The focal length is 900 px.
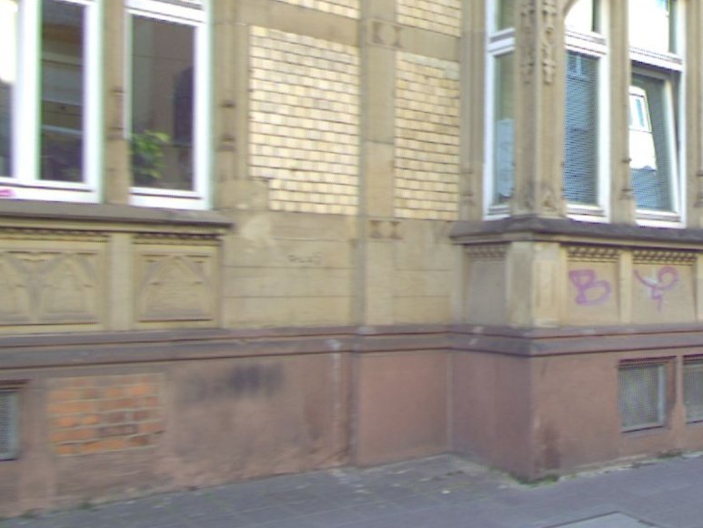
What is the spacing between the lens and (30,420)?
5.86 meters

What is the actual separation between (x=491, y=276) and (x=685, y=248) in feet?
5.78

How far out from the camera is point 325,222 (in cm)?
693

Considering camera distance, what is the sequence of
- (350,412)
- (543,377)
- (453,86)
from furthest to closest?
(453,86)
(350,412)
(543,377)

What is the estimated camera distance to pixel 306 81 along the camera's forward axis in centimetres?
684

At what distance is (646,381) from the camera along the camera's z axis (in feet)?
23.5

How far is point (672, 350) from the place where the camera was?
7109 mm

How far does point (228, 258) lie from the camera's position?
6548mm

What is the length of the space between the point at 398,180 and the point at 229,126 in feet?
4.44

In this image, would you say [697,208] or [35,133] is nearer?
[35,133]

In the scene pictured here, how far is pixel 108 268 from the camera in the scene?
6.18 metres

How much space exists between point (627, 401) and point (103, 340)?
3.91m

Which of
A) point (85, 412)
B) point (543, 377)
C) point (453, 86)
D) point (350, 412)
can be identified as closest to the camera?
point (85, 412)

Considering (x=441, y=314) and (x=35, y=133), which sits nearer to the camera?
(x=35, y=133)

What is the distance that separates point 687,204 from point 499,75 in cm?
204

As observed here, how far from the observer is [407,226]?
23.4 ft

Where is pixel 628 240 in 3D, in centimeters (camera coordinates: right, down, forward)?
(223, -18, 704)

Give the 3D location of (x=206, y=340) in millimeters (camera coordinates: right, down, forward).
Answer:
(-947, 502, 6393)

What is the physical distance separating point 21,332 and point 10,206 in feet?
2.42

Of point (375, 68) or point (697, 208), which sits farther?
point (697, 208)

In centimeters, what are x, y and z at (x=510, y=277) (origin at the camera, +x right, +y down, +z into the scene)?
(122, 10, 685)

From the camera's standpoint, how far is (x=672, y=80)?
7800 mm

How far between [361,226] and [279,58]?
1324mm
